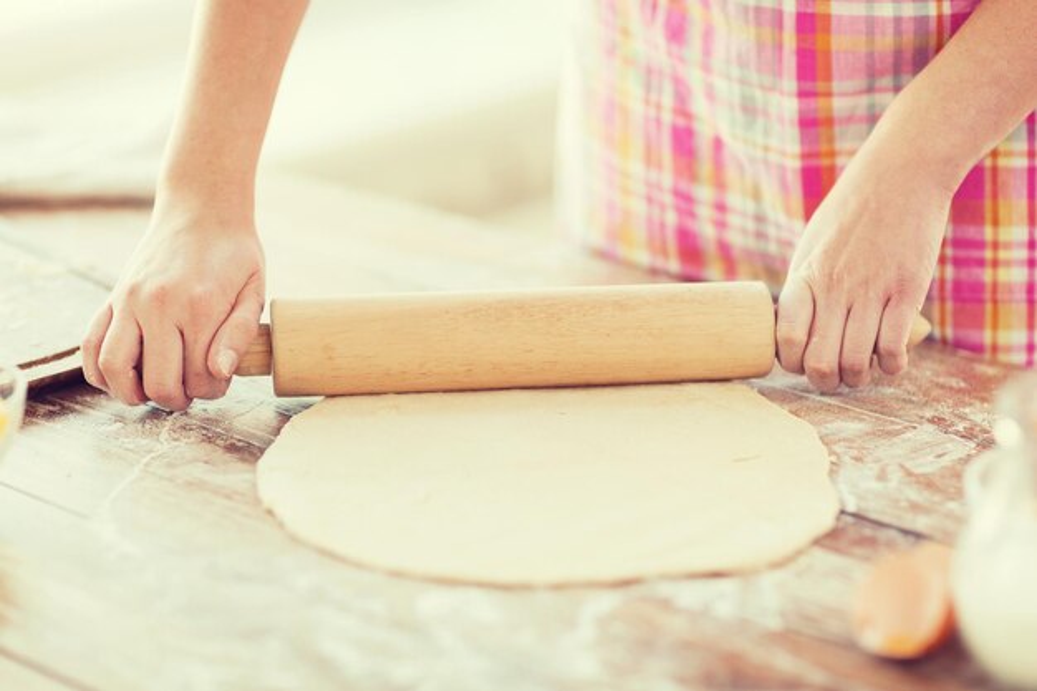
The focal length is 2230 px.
how wide is the wooden rolling pin, more than 9 centimetres? Reply YES or NO.
=> NO
Length of the rolled dough (longest side) (cm)?
=> roughly 27 centimetres
